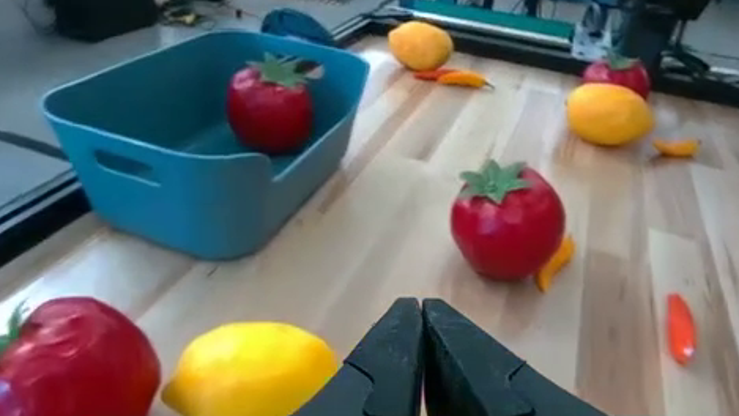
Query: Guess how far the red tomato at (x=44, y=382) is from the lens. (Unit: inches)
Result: From the viewpoint of this photo, the red tomato at (x=44, y=382) is 6.5 in away.
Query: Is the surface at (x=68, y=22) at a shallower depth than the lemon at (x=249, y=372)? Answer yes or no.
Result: no
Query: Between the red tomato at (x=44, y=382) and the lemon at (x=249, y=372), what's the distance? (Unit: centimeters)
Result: The distance separating the red tomato at (x=44, y=382) and the lemon at (x=249, y=372) is roughly 6.7 cm.
